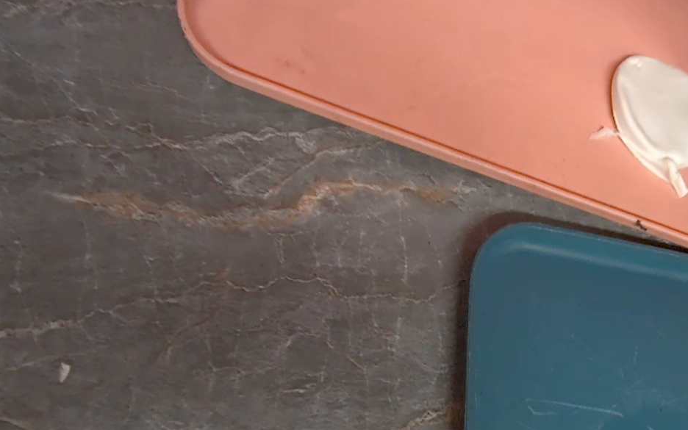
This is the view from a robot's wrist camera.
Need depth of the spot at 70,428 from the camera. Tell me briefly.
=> Roughly 7.4 in.
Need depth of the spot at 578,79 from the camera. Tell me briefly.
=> Roughly 11.6 in.
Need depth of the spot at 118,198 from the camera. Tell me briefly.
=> Roughly 8.9 in.
